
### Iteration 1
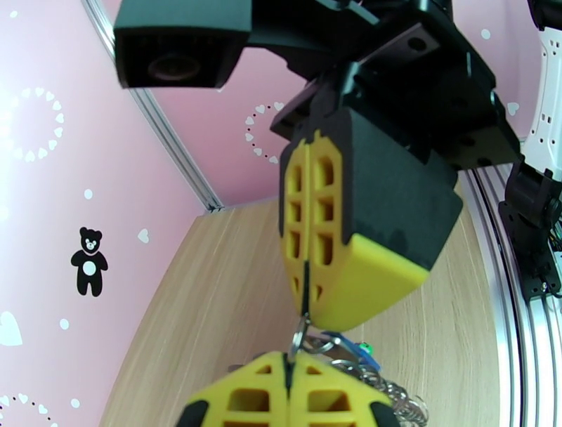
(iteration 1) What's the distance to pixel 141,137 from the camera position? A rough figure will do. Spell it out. Seven hundred one millimetres

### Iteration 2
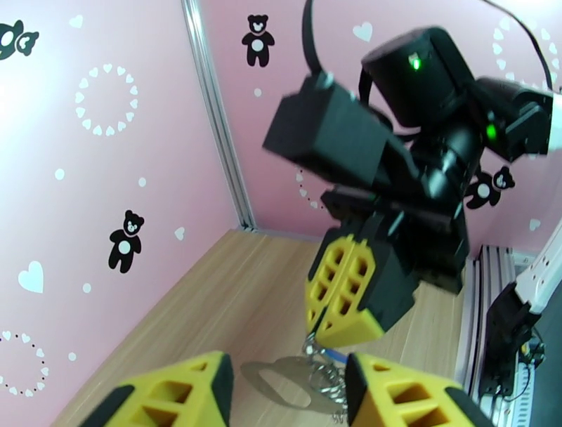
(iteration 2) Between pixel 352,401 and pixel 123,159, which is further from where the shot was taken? Pixel 123,159
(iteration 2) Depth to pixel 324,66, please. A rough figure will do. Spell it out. Six hundred fifteen millimetres

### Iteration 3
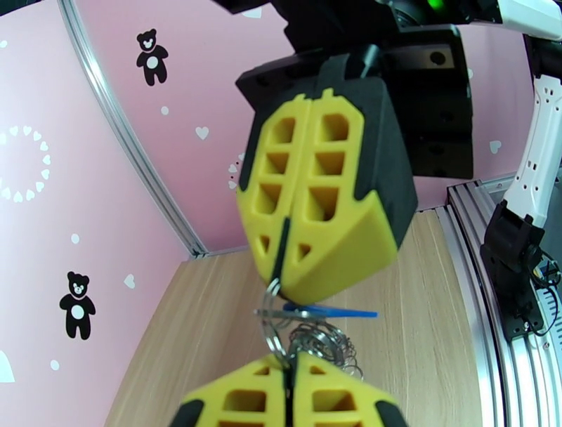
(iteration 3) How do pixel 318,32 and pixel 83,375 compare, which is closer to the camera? Pixel 318,32
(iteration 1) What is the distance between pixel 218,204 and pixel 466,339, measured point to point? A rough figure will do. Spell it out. Seven hundred seventy-three millimetres
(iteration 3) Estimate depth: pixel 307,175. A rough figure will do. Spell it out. Eighty-eight millimetres
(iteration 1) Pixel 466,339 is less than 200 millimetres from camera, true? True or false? False
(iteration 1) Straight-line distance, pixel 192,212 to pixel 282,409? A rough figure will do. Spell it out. Eight hundred thirty-one millimetres
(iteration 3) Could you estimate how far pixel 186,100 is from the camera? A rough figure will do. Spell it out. Six hundred thirty millimetres
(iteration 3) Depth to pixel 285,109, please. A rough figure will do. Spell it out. Ninety-nine millimetres
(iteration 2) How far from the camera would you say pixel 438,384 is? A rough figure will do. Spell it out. Sixty-four millimetres
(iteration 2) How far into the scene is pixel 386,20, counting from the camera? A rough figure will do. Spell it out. Four hundred eighty-five millimetres
